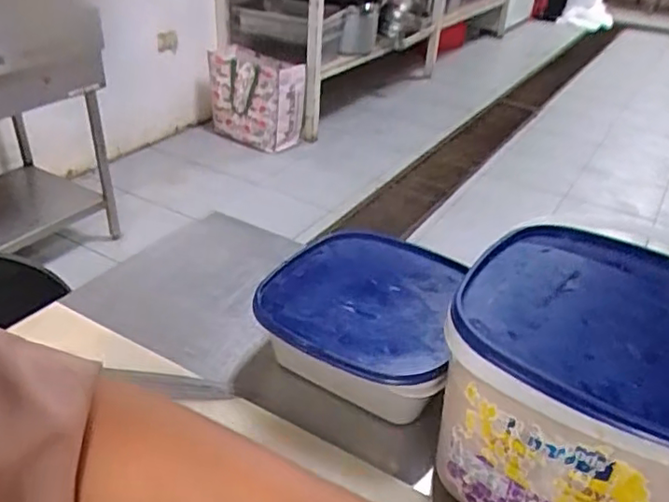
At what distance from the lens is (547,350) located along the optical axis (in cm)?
42.7

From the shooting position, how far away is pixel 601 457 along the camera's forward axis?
398 mm

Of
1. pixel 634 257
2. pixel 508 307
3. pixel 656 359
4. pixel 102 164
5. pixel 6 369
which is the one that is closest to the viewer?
pixel 6 369

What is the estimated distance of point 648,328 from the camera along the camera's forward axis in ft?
1.48

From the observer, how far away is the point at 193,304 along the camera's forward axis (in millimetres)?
738

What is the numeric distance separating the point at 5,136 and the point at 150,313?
2.12 meters

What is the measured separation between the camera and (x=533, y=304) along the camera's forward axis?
47.1 centimetres

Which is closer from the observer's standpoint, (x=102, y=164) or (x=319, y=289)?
(x=319, y=289)

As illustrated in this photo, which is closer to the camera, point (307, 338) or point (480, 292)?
point (480, 292)

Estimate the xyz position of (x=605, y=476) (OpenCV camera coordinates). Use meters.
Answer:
(0.177, 0.148, 0.403)

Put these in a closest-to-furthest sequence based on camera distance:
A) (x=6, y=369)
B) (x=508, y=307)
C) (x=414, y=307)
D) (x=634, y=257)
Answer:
(x=6, y=369)
(x=508, y=307)
(x=634, y=257)
(x=414, y=307)

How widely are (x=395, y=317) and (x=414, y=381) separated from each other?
9.3cm

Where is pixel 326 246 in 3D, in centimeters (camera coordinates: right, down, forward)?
(-1.0, -0.5, 71.5)

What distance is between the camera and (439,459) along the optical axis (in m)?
0.52

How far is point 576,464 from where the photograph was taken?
0.41 meters

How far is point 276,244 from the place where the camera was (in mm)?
871

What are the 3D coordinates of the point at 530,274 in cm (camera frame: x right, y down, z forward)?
(16.1, 2.0, 50.5)

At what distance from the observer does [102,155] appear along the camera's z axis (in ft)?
8.59

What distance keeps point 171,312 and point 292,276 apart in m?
0.17

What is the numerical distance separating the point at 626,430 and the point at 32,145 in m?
2.71

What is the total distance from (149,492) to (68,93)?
6.834ft

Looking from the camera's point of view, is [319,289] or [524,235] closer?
[524,235]

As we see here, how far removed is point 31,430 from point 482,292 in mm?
333
